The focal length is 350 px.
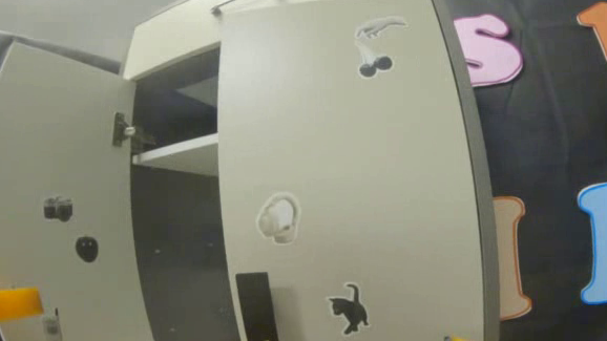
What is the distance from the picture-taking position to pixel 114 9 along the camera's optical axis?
3.095 feet

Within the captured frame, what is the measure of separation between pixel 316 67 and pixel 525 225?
604 millimetres

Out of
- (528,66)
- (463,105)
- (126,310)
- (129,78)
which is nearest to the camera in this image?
(463,105)

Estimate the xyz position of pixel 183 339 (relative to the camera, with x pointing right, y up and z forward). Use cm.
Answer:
(-23.5, -33.9, 52.8)

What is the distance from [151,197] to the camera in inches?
22.18

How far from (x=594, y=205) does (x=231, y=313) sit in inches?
34.43

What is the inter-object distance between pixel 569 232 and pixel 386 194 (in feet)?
1.890

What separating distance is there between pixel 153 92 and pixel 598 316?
1113 mm

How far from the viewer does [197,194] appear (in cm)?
70.4

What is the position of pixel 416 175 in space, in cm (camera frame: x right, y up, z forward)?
(10.7, -0.4, 31.0)

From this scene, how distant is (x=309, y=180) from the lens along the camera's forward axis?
323mm

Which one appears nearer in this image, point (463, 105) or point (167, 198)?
point (463, 105)

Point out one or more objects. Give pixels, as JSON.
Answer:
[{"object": "dark handle", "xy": [256, 308]}]

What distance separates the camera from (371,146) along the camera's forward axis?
0.320 m

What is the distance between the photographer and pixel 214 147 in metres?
0.530

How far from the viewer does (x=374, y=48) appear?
1.111 ft

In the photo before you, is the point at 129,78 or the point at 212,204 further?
the point at 212,204

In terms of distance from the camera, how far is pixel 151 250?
0.532 m
